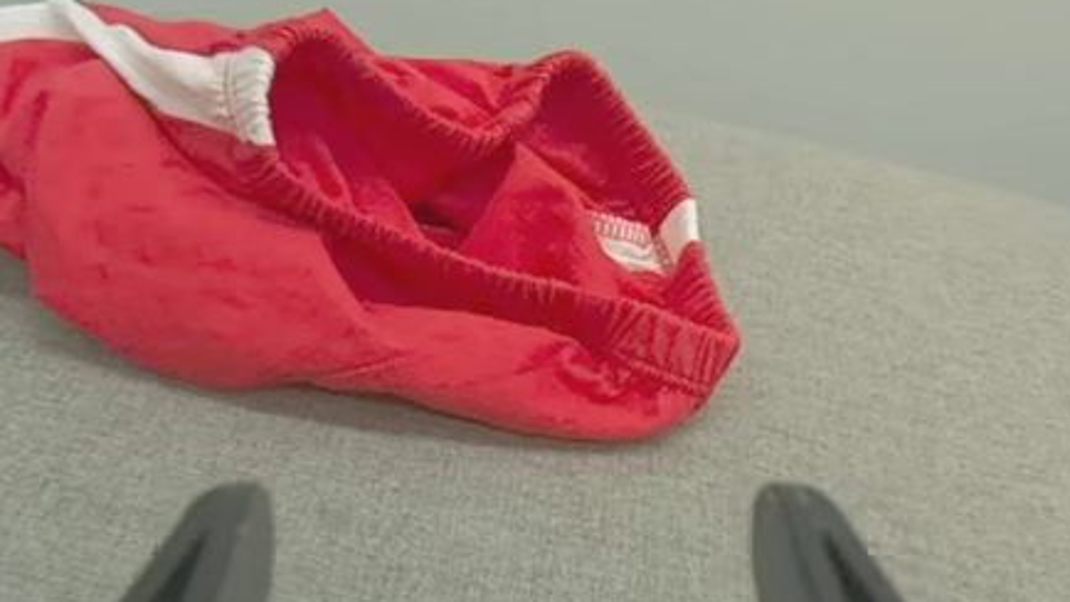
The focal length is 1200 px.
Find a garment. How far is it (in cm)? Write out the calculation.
Position in the image: (292, 208)
Edges: (262, 385), (316, 17)
Span in pixels = √((316 - 262)² + (385 - 17)²) = 372 px
Physical span ≈ 9.5 cm
Distance from the camera = focal length × physical span / span in pixels = 1200 × 9.5 / 372 = 30.6 cm
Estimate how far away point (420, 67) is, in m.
0.370
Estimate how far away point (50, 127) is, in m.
0.312
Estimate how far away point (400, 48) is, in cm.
83.2
